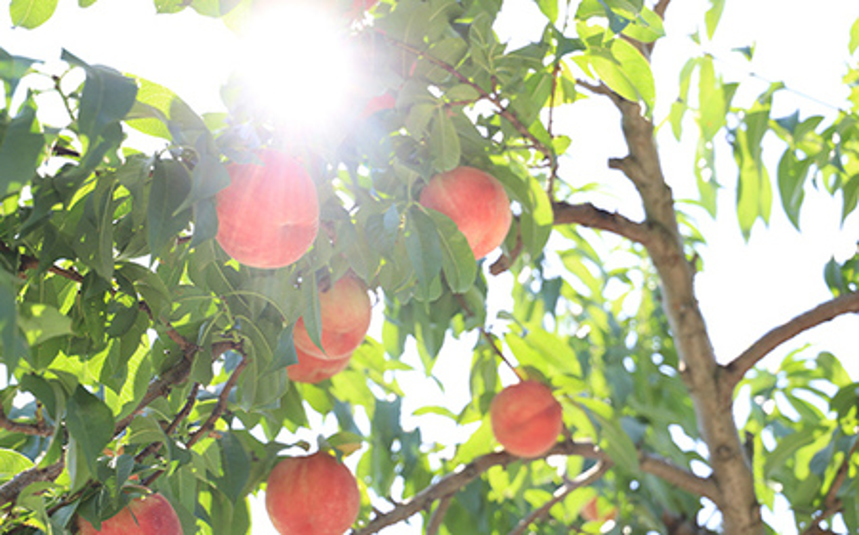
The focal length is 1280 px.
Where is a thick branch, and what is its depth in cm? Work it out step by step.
Pixel: (600, 220)
Endpoints: (552, 207), (651, 237)
Size in the image = sqrt((651 - 552)^2 + (237 - 207)^2) = 103 px
Real size: about 10.5 cm
Distance = focal length * real size / size in the image = 1280 * 10.5 / 103 = 130.5 cm
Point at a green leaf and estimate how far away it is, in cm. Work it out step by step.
Pixel: (167, 205)
Endpoints: (159, 255), (174, 161)
Size in the image = sqrt((174 - 159)^2 + (255 - 161)^2) = 95 px
Real size: about 5.9 cm
Distance = focal length * real size / size in the image = 1280 * 5.9 / 95 = 79.5 cm
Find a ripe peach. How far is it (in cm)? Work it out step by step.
Pixel: (268, 211)
Endpoints: (254, 266), (281, 153)
Size in the image = sqrt((281 - 254)^2 + (266 - 153)^2) = 116 px
Real size: about 8.0 cm
Distance = focal length * real size / size in the image = 1280 * 8.0 / 116 = 88.3 cm
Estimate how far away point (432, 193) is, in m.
1.064
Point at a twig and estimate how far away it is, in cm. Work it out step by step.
Pixel: (481, 96)
Endpoints: (382, 35), (554, 153)
Size in the image = sqrt((554 - 382)^2 + (153 - 35)^2) = 209 px
Real size: about 16.7 cm
Distance = focal length * real size / size in the image = 1280 * 16.7 / 209 = 102.3 cm
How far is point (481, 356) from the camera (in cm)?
140.4
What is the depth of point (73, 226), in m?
0.862
